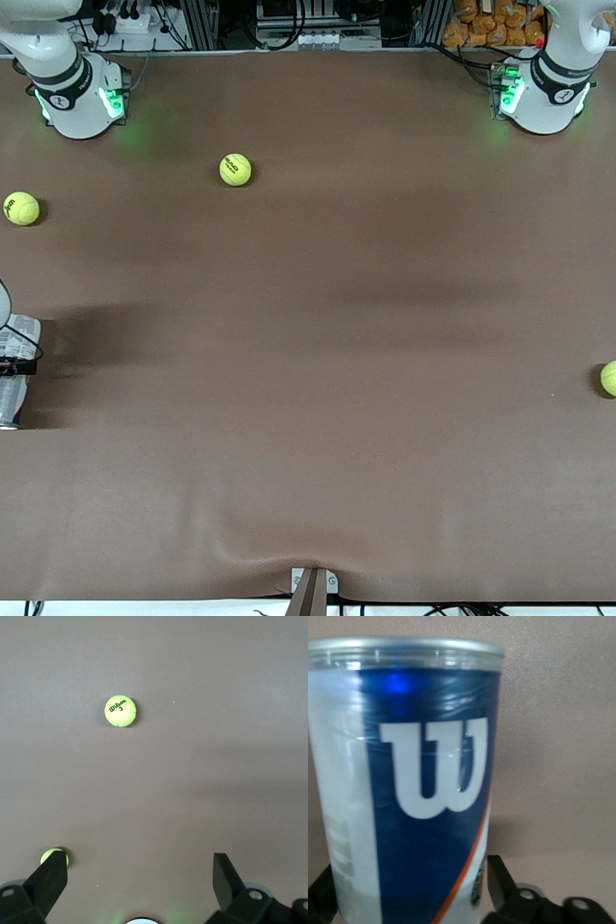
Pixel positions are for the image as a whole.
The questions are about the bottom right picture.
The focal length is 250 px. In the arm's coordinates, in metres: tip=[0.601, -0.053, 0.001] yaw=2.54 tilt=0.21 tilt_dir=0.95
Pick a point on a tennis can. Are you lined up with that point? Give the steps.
Tennis can: pixel (420, 776)
Spot straight below the gripper: (418, 861)
Gap right in the image ~ 0.007 m
Gap up in the image ~ 0.079 m
Image right, in the arm's axes = (cos(yaw), sin(yaw)) = (cos(2.54), sin(2.54)) = (-0.824, 0.566)
Image up, in the arm's axes = (-sin(yaw), cos(yaw)) = (-0.566, -0.824)
Move = gap right * image right + gap up * image up = 0.007 * (-0.824, 0.566) + 0.079 * (-0.566, -0.824) = (-0.050, -0.061) m
New position = tip + move = (0.601, -0.053) + (-0.050, -0.061) = (0.551, -0.114) m
Length of the move = sqrt((-0.050)**2 + (-0.061)**2) = 0.079 m
Lined up (within 0.02 m)? 0.079 >= 0.02, so no
